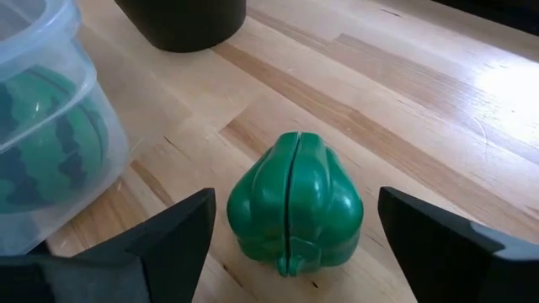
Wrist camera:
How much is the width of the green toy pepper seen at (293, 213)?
Maybe 1.9 in.

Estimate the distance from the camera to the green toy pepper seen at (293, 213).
About 3.3 in.

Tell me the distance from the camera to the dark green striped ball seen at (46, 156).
3.8 in.

